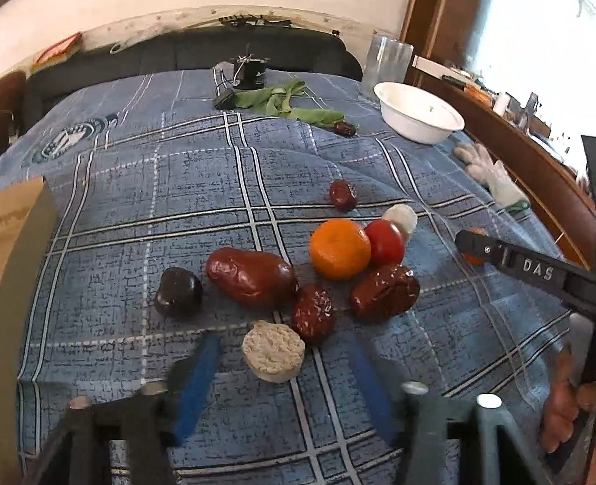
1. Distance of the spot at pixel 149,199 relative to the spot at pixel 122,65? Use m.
Estimated: 1.232 metres.
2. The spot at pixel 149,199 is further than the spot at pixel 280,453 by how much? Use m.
Close to 0.093 metres.
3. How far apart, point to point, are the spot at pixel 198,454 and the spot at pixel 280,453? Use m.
It's about 0.035 metres.
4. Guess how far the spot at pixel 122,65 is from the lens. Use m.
0.829 metres, roughly.
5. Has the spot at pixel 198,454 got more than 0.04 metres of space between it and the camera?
yep
